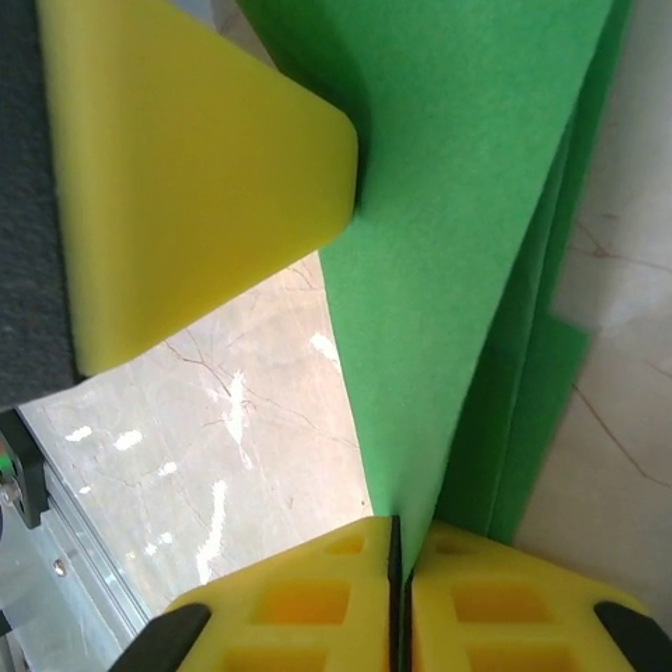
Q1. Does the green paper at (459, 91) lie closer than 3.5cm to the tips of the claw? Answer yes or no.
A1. no

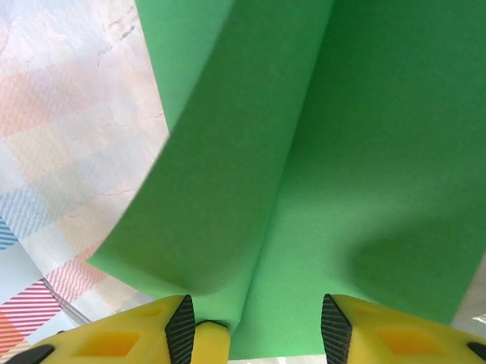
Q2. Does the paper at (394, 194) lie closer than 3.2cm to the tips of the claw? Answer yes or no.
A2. no

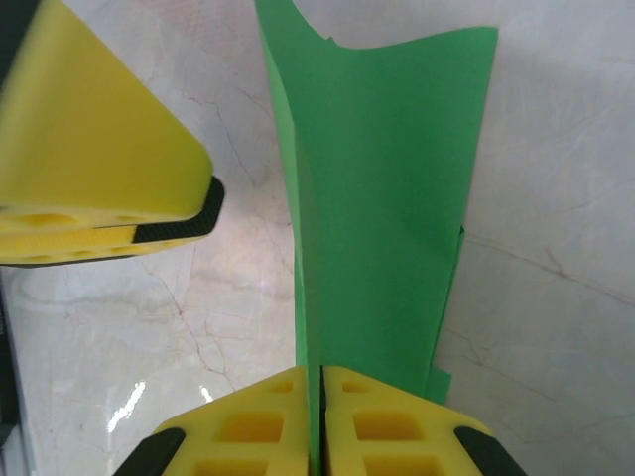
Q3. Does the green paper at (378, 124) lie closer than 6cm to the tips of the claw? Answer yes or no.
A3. no

